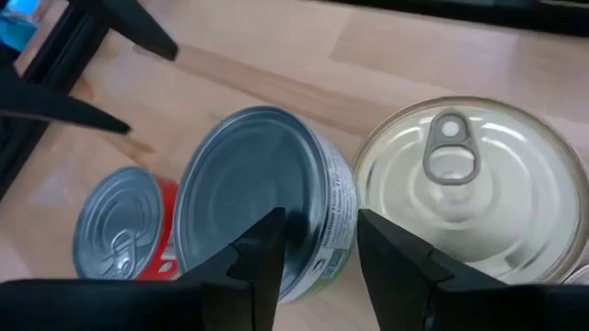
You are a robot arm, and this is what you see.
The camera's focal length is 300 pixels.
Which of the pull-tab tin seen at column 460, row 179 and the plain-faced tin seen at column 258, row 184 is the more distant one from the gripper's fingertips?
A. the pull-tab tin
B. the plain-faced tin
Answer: A. the pull-tab tin
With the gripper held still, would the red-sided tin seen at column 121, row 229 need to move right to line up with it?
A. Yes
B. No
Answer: A. Yes
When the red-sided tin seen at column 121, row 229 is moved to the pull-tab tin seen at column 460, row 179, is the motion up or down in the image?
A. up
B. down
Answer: A. up
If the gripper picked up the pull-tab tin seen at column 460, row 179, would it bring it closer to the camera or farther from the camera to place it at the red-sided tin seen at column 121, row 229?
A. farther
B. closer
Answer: A. farther
